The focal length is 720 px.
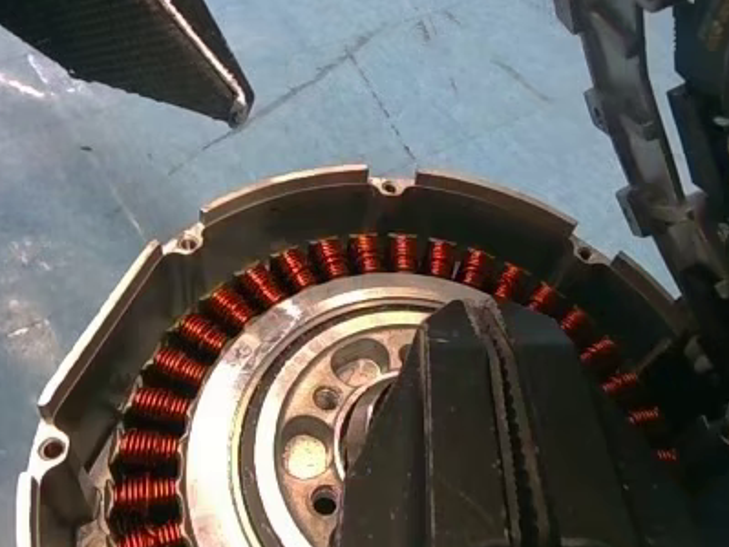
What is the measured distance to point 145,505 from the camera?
0.319 ft

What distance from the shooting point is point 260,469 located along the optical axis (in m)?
0.10

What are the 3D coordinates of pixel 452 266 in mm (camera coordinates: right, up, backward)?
(14, 1, -118)

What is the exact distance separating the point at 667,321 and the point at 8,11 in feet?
0.36

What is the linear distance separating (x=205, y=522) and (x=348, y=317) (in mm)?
35

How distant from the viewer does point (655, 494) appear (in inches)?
2.45

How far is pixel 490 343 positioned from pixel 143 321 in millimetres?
51

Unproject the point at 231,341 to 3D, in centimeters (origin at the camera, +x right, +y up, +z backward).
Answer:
(-2.0, -1.0, -10.8)

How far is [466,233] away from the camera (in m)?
0.12

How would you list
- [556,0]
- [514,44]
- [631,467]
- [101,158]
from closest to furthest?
1. [631,467]
2. [556,0]
3. [101,158]
4. [514,44]

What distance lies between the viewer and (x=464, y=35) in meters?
0.19

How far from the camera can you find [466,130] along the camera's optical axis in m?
0.17

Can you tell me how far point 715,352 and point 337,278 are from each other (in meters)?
0.06

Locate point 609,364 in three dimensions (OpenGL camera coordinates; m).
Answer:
(0.037, -0.014, -0.109)

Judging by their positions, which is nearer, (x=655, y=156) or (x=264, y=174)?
(x=655, y=156)

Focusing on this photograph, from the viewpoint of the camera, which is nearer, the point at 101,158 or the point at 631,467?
the point at 631,467

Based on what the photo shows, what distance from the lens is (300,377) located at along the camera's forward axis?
0.347 ft

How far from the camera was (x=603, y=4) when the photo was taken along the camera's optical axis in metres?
0.08

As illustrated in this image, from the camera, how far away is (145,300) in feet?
0.34

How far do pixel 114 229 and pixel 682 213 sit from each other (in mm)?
102

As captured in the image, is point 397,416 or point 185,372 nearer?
point 397,416

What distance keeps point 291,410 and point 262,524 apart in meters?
0.02

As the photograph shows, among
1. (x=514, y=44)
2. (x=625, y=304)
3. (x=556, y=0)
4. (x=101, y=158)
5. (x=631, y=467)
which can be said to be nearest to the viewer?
(x=631, y=467)
